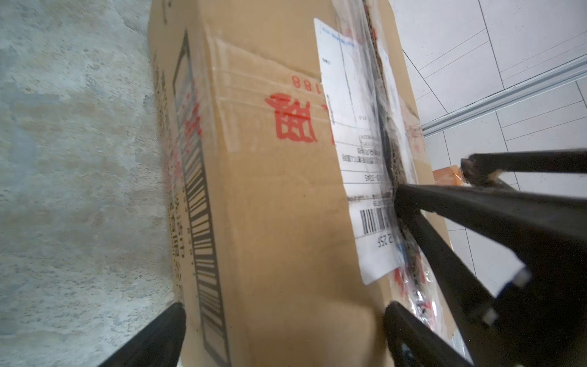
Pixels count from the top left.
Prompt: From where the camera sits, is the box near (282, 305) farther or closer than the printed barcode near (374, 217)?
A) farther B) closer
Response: B

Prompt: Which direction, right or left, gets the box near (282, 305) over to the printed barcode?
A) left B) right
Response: B

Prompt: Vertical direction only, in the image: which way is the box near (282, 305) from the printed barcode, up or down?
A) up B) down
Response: B

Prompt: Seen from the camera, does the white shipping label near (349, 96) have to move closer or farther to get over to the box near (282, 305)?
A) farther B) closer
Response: B

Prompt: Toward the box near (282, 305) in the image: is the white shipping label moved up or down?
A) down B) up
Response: A

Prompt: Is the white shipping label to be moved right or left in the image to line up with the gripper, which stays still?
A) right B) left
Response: B

